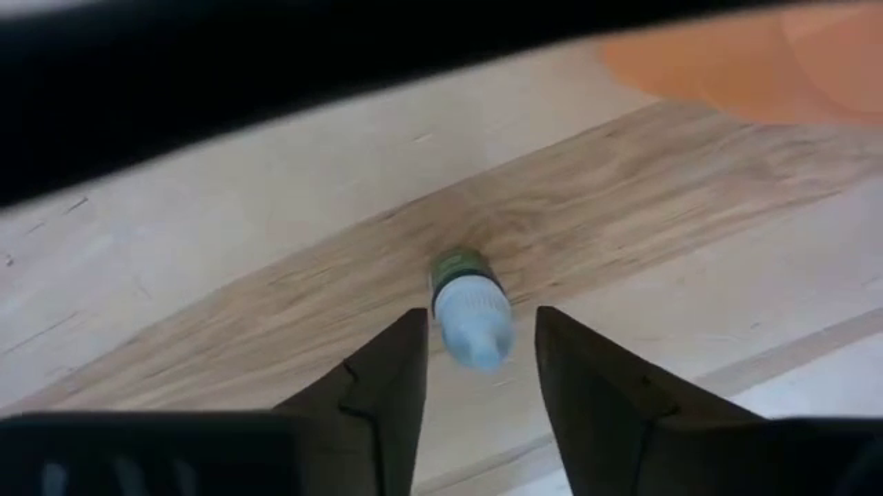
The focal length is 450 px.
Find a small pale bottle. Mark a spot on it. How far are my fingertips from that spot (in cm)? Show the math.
Where the fingertips would meet: pixel (486, 331), depth ~ 11.0 cm
Small pale bottle: pixel (469, 303), depth ~ 9.9 cm
Ahead = object depth - fingertip depth = 9.9 - 11.0 = -1.1 cm
Right of the fingertips ~ -0.5 cm
Down from the fingertips ~ -0.8 cm
Total distance = sqrt(ahead**2 + right**2 + down**2) = sqrt((-1.1)**2 + (-0.5)**2 + (-0.8)**2) = 1.4 cm
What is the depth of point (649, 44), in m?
0.121
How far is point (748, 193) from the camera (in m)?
0.133
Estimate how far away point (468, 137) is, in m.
0.125
